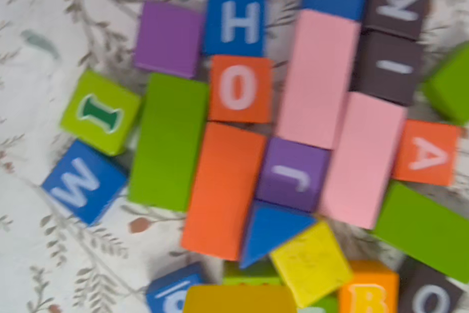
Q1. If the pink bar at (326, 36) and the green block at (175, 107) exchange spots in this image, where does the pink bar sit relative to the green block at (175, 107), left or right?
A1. left

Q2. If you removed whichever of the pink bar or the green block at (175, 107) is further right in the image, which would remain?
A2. the green block

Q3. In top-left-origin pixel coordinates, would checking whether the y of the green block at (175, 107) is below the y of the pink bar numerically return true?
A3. no

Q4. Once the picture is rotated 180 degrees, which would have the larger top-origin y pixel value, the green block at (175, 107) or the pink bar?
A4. the pink bar

